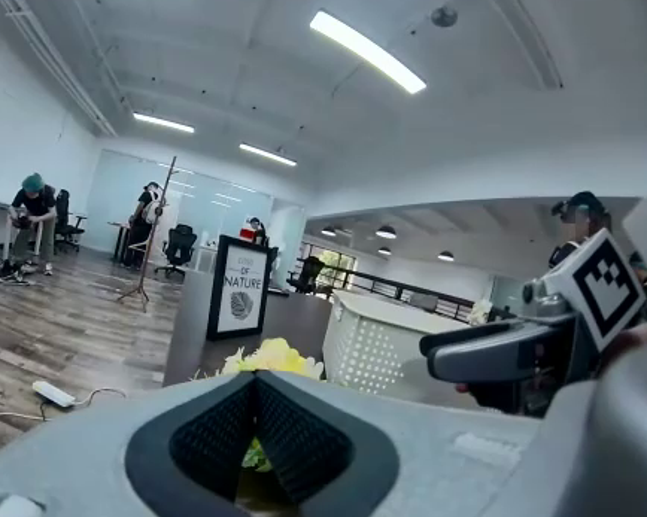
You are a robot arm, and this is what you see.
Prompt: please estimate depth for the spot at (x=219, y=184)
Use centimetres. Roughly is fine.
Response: approximately 455cm

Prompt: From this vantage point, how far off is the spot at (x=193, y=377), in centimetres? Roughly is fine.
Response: approximately 25cm

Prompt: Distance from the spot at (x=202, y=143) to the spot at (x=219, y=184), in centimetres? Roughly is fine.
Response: approximately 107cm

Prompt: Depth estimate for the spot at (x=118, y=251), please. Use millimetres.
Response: approximately 3324mm

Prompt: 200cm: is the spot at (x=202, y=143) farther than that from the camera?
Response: yes

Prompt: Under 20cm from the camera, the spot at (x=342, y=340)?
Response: no

